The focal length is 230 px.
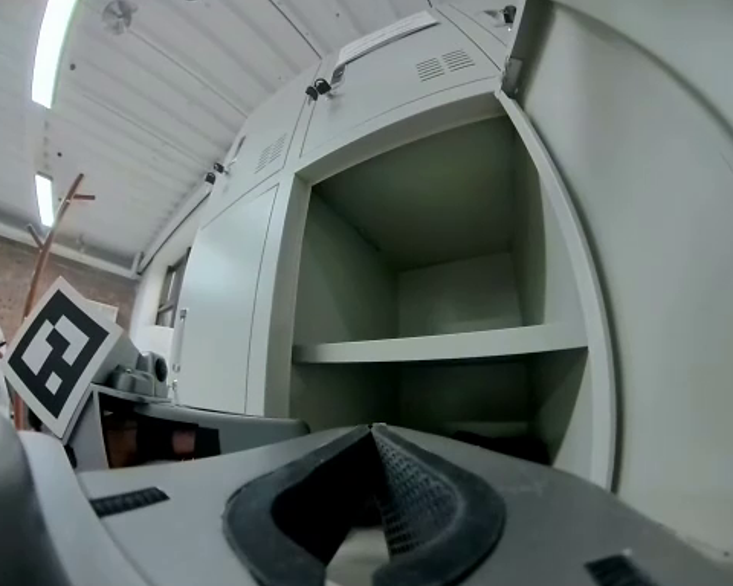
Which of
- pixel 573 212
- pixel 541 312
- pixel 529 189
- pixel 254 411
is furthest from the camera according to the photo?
pixel 541 312

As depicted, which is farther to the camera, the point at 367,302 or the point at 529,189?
the point at 367,302

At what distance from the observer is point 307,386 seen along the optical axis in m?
0.268

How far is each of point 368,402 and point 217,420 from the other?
1.106ft

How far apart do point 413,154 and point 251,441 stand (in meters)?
0.330

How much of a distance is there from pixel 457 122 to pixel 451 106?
0.018 meters

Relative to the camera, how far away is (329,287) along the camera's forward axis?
1.144 ft

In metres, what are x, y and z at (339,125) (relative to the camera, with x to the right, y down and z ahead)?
(-0.035, -0.216, 0.265)

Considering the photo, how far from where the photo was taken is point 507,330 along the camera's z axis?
158mm

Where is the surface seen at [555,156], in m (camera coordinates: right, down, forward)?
(0.135, -0.102, 0.127)

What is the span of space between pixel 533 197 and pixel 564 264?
103 mm

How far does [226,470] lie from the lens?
57 mm

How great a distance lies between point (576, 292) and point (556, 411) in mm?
158

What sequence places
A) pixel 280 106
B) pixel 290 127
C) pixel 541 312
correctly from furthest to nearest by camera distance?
pixel 280 106 > pixel 290 127 > pixel 541 312

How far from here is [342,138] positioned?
248 millimetres

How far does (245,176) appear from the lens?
0.375m

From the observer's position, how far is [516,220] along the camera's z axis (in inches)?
13.74

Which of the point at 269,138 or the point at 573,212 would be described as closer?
the point at 573,212

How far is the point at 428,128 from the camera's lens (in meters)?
0.211

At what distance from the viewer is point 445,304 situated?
21.20 inches

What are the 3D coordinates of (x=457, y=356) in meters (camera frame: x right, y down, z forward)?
(0.073, 0.050, 0.172)

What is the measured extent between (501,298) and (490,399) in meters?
0.225

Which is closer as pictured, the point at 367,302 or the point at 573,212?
the point at 573,212
